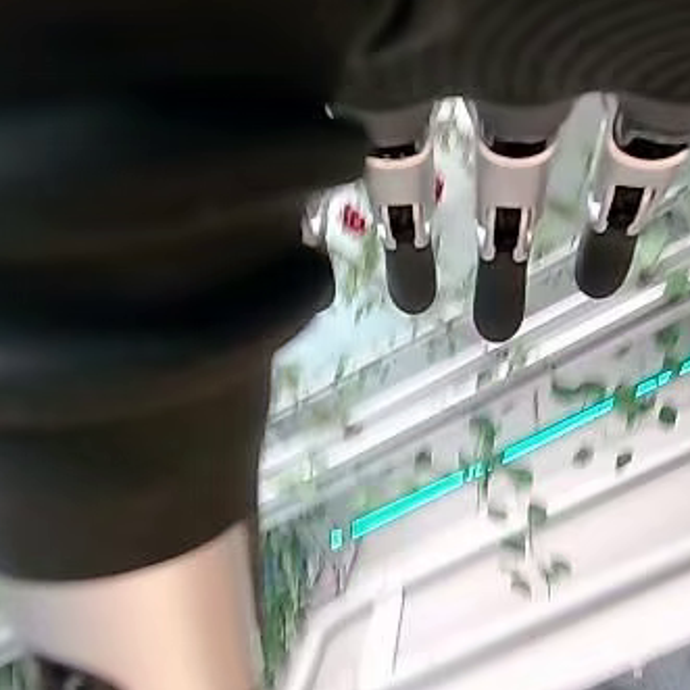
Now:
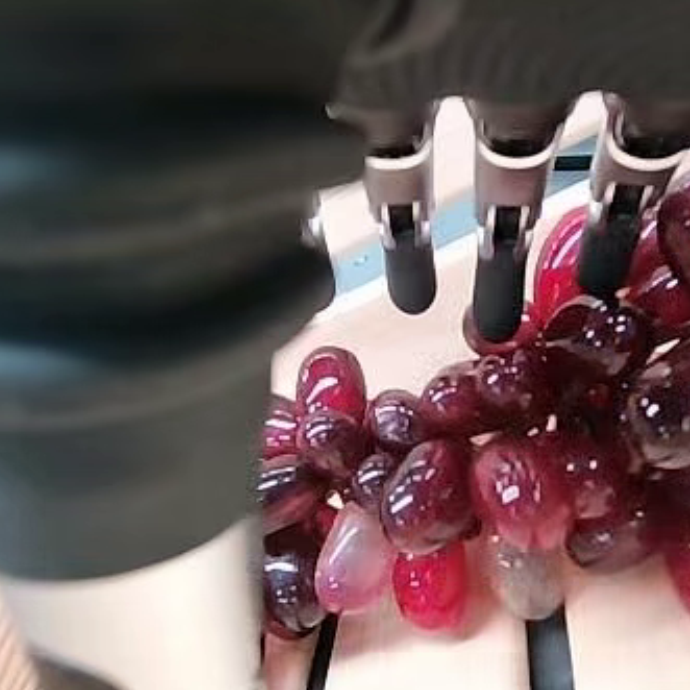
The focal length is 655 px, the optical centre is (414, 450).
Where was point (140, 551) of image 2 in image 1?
on the gripper
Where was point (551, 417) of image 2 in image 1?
out of view
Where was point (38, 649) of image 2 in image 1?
on the gripper
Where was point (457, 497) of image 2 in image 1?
out of view
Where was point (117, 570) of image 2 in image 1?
on the gripper
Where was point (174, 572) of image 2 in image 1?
on the gripper
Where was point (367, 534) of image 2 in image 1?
out of view
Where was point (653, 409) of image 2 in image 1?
out of view
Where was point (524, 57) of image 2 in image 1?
on the gripper
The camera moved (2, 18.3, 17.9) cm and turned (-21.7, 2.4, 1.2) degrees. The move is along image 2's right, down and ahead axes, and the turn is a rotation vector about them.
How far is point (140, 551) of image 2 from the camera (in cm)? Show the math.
In image 1: it moves with the camera, so can't triangulate
Depth by eye ≈ 6.1 cm
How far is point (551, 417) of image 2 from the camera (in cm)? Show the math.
In image 1: out of view, so can't triangulate
Depth by eye ≈ 15.1 cm
